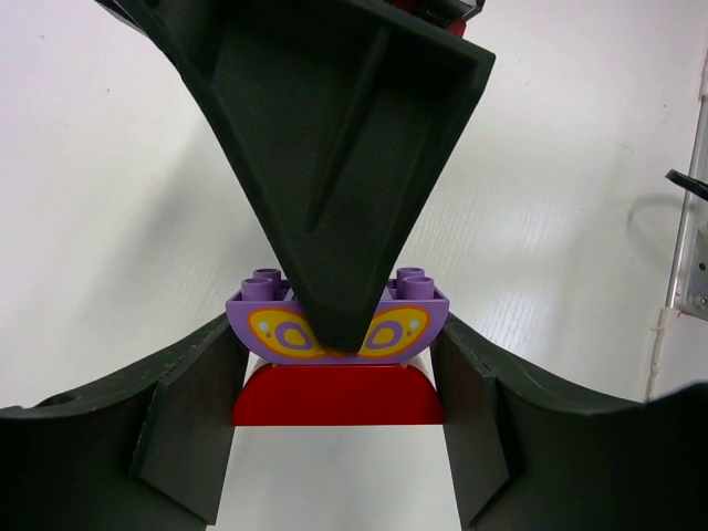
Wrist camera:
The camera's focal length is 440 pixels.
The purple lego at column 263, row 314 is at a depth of 11.6 cm.
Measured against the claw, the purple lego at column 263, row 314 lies left.
